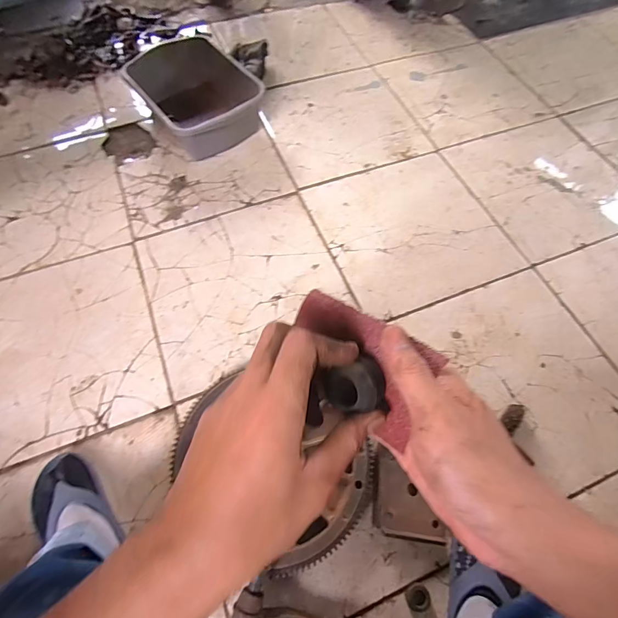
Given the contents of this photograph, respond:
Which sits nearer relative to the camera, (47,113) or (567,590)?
(567,590)

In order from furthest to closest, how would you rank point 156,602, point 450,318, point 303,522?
point 450,318, point 303,522, point 156,602

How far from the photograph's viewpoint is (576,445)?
2.233 feet

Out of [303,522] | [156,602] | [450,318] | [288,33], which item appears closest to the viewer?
[156,602]

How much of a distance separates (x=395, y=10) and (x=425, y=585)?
1.654 meters

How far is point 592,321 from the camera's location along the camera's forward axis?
2.612 ft

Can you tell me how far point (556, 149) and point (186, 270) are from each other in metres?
1.019

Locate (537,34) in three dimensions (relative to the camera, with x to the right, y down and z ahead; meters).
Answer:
(0.738, -0.887, 1.248)

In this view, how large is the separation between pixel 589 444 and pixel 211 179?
977mm

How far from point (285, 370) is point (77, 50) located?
54.60 inches

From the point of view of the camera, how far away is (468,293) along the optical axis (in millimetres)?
825

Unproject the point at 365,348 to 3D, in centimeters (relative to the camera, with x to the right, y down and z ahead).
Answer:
(3.4, 2.4, 23.2)

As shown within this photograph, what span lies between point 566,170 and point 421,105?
1.380ft

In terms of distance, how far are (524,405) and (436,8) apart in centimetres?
134.2

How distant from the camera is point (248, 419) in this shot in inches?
7.13

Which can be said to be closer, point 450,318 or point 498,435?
point 498,435

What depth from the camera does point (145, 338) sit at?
764 mm

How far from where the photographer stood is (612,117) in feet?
3.613

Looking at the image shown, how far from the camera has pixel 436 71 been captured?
1.163 meters

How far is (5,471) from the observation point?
0.652 m

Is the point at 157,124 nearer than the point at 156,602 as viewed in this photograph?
No

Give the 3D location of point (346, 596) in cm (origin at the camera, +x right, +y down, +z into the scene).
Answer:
(5.5, 42.8, 57.3)

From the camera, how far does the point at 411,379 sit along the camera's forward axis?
0.651ft
